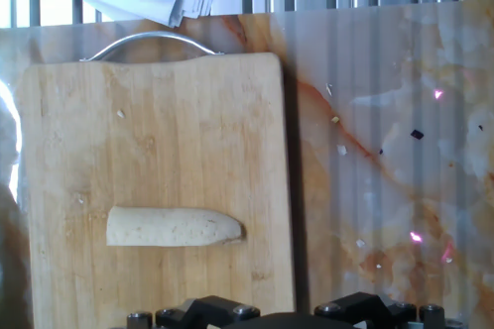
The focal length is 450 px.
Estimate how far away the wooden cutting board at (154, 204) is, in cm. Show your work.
Physical span ≈ 23.2 cm
Edge pixels: (29, 212), (288, 196)
Span in pixels = √((288 - 29)² + (212 - 196)²) = 259 px
Depth = focal length × physical span / span in pixels = 450 × 23.2 / 259 = 40.3 cm
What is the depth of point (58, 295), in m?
0.405
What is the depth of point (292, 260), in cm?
40.9
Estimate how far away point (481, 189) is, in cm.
43.1
